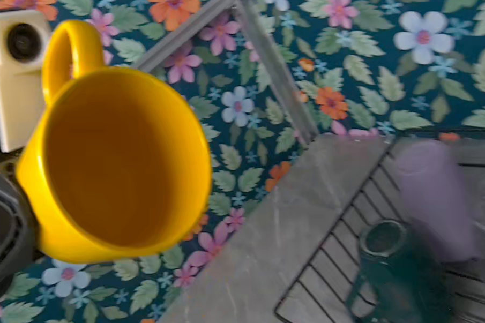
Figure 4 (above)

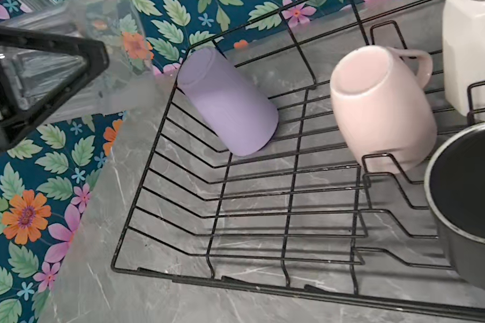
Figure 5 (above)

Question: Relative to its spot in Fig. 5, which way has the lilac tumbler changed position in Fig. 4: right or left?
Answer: right

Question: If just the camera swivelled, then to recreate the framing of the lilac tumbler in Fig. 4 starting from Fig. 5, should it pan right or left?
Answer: left

